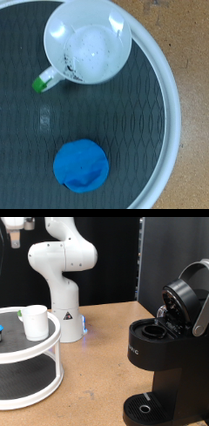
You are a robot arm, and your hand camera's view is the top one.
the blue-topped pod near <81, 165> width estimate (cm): 5.2
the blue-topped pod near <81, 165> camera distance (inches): 10.3
